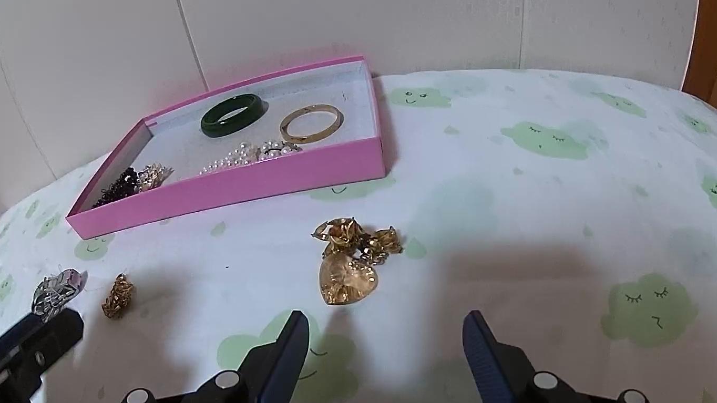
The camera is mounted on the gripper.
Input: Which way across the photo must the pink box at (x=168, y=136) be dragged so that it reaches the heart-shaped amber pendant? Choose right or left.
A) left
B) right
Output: B)
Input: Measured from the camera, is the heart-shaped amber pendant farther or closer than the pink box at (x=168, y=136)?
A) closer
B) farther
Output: A)
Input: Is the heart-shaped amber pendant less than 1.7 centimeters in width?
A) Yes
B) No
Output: B)
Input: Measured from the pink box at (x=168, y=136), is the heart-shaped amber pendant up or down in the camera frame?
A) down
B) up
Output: A)
